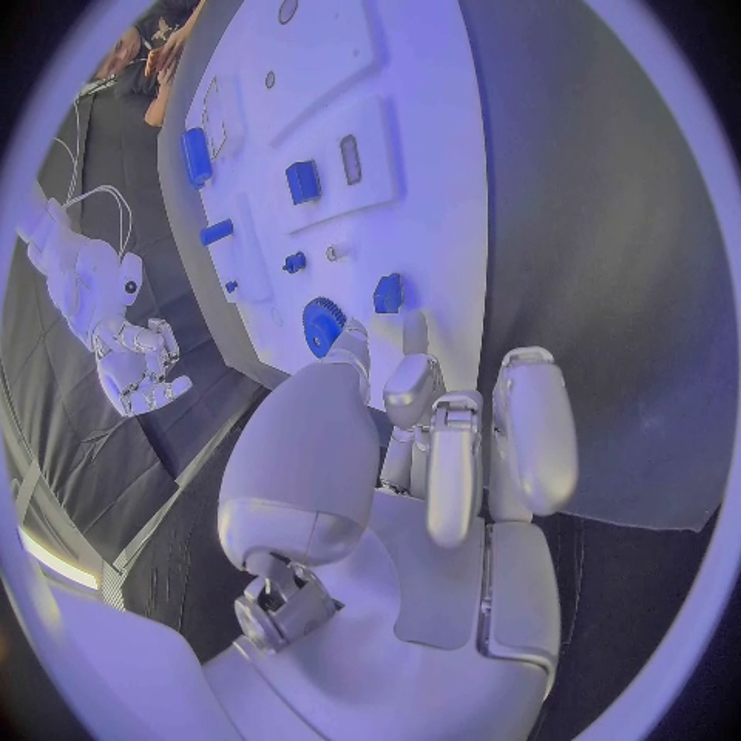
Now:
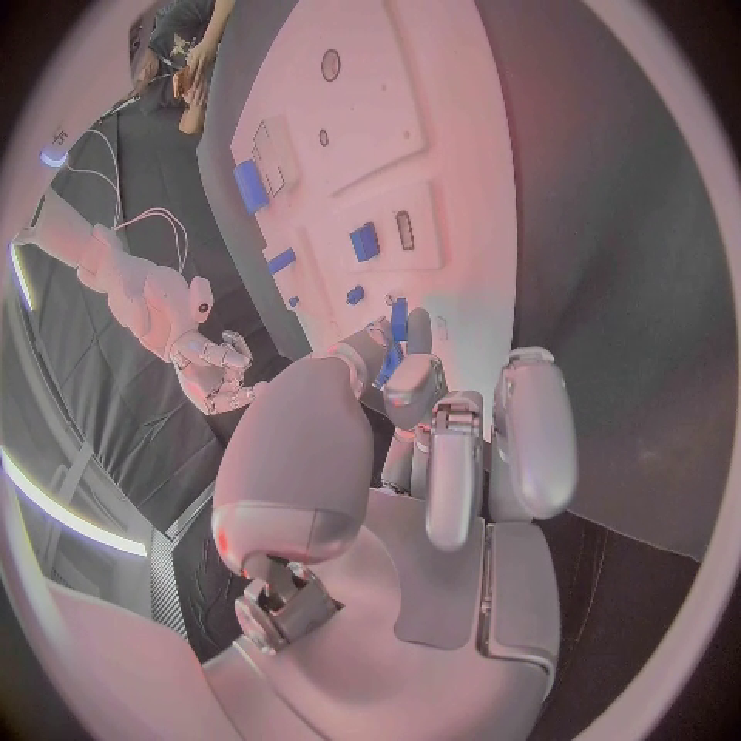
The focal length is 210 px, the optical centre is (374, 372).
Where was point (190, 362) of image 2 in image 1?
[110, 349]
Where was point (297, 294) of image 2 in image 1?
[235, 277]
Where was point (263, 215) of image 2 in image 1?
[207, 190]
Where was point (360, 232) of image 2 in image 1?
[297, 167]
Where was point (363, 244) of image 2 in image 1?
[300, 181]
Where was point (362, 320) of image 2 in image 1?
[303, 294]
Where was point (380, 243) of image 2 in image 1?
[322, 183]
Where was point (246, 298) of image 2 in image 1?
[194, 304]
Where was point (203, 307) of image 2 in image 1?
[130, 287]
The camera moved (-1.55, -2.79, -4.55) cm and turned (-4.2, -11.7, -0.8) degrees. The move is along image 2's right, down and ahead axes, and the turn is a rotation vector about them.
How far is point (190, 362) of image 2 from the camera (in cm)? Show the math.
Match in image 1: (110, 349)
Lens distortion: too large to triangulate
Depth: about 23.1 cm
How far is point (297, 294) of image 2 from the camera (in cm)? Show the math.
Match in image 1: (235, 277)
Lens distortion: too large to triangulate
Depth: about 31.8 cm
